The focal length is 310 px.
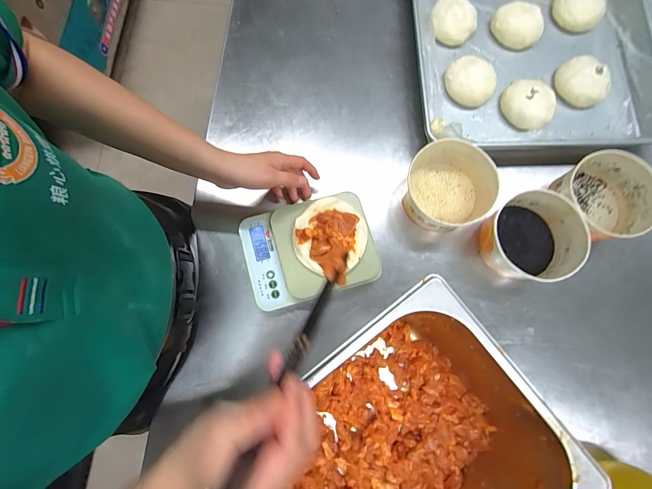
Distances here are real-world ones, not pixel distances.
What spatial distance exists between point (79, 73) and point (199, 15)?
5.800 feet

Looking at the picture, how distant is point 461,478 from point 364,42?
2.314ft

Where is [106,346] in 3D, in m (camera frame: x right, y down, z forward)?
(-0.162, 0.075, 0.228)

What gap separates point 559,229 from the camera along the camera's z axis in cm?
47.8

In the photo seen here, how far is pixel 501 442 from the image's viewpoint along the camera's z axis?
0.405 m

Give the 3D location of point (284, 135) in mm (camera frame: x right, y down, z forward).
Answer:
(-72, -189, 535)

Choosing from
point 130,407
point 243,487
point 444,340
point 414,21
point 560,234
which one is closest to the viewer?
point 243,487

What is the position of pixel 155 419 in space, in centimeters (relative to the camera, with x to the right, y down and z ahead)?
(-23.8, 24.5, 43.3)

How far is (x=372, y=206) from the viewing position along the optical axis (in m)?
0.521

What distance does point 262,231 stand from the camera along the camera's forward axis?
0.478m

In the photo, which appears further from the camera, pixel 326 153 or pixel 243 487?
pixel 326 153

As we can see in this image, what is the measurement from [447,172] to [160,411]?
0.570 m

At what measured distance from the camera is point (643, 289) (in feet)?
1.649

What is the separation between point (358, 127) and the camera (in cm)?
54.1

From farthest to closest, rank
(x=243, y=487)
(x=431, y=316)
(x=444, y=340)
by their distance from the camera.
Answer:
(x=444, y=340) > (x=431, y=316) > (x=243, y=487)

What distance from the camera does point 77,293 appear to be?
20.4 centimetres

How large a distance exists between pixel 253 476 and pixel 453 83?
60.6 cm

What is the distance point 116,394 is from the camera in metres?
0.253

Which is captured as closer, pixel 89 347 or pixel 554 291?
pixel 89 347

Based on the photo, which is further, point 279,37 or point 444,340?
point 279,37

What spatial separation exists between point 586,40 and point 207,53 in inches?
65.18

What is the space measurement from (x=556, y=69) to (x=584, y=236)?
0.333 m

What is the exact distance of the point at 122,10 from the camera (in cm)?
146.3
